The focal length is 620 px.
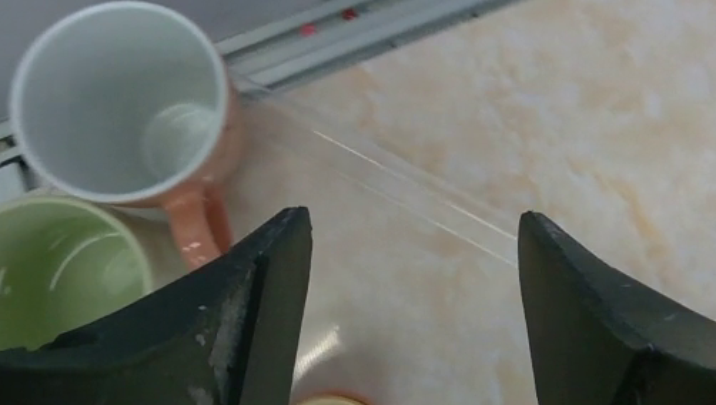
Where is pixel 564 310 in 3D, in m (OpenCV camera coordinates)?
(0.034, 0.018, 0.101)

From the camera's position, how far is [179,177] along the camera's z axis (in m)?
0.24

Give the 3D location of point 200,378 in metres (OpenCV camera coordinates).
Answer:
(-0.019, 0.021, 0.078)

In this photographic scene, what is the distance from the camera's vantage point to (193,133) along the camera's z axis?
0.35 m

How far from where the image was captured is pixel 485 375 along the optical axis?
0.33 metres

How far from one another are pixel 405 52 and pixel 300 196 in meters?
0.10

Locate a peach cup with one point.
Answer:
[120,103]

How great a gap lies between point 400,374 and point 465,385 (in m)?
0.04

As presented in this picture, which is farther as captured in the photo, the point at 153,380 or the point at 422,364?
the point at 422,364

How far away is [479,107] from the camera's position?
0.35 m

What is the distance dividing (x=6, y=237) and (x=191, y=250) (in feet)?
0.27

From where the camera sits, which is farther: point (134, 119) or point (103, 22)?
point (134, 119)

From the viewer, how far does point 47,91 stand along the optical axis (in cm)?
25.4

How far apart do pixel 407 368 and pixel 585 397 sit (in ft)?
0.82

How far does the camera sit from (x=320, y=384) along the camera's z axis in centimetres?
33.2

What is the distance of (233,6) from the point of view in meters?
0.36

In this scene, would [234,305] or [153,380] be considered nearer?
[153,380]

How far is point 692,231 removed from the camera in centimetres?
34.0

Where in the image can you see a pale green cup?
(37, 277)
